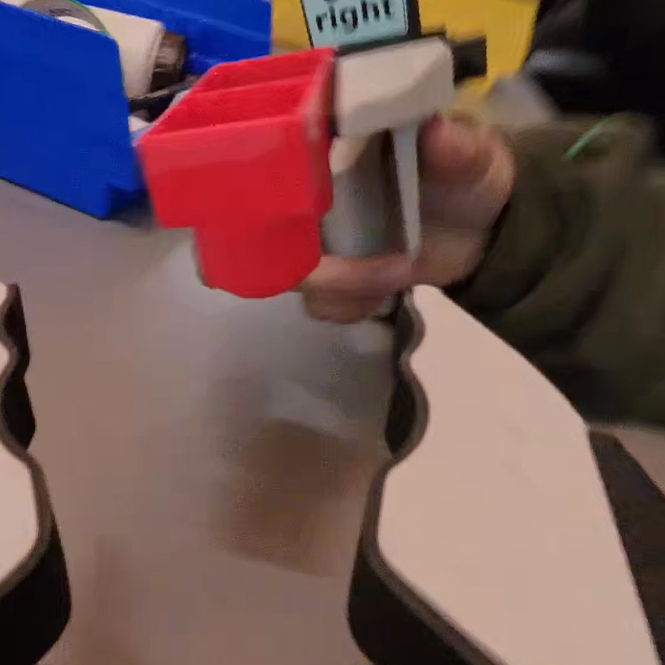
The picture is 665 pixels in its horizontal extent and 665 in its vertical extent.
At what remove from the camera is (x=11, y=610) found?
2.43 inches

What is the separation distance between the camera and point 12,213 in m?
0.34

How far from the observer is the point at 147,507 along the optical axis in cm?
21.6

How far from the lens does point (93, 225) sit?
35.2cm

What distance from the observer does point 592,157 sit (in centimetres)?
31.2

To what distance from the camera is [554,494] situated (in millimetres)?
85

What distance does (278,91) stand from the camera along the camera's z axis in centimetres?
13.8
